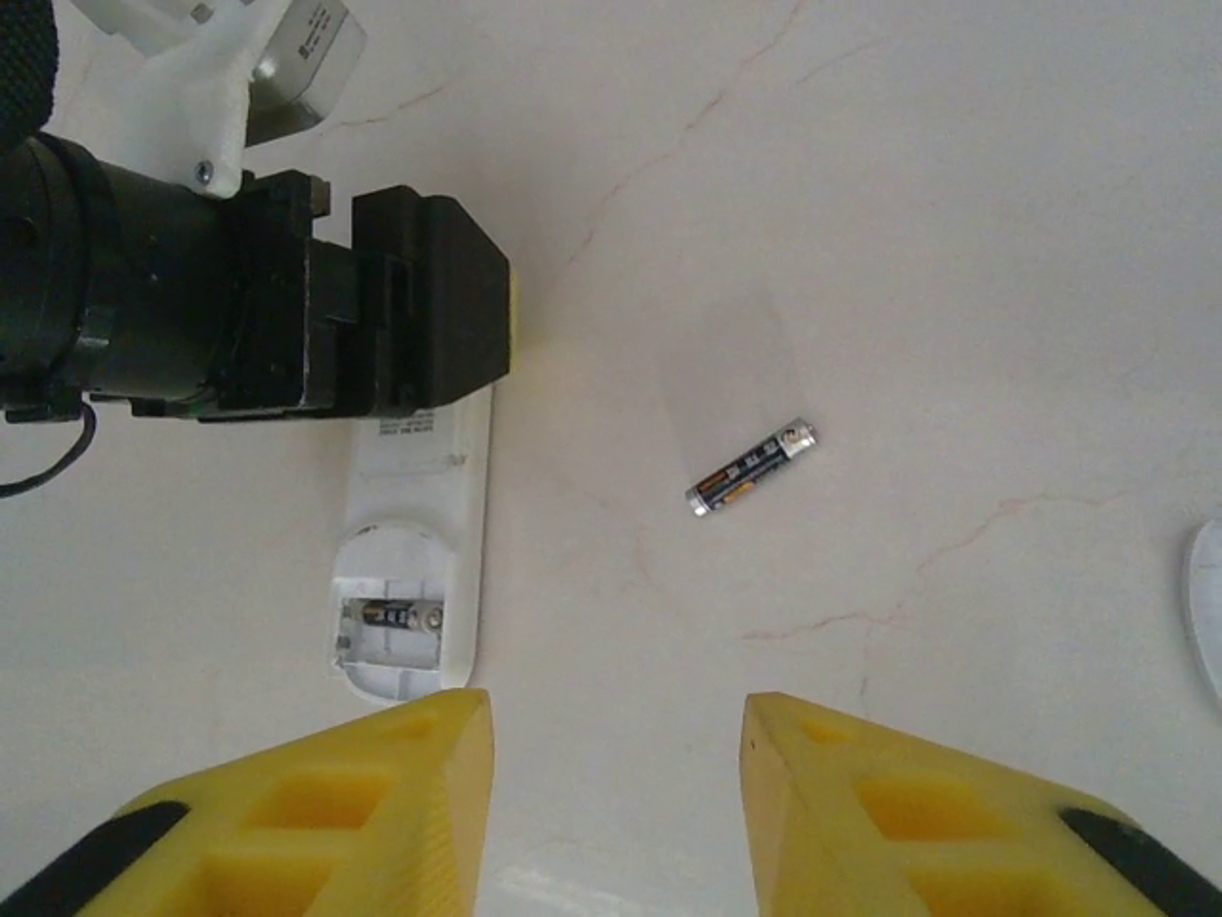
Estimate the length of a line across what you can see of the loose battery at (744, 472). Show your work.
Physical size ≈ 4.5 cm
Edge pixels: (692, 507), (815, 426)
Apparent size = √((815 - 692)² + (507 - 426)²) = 147 px
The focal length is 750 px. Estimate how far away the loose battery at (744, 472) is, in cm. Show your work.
Distance = focal length × physical size / apparent size = 750 × 4.5 / 147 = 23.0 cm
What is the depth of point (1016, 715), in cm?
19.2
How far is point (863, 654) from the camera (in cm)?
20.9
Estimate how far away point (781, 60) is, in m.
0.252
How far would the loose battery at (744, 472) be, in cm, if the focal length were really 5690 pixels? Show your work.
Distance = focal length × physical size / apparent size = 5690 × 4.5 / 147 = 174.2 cm
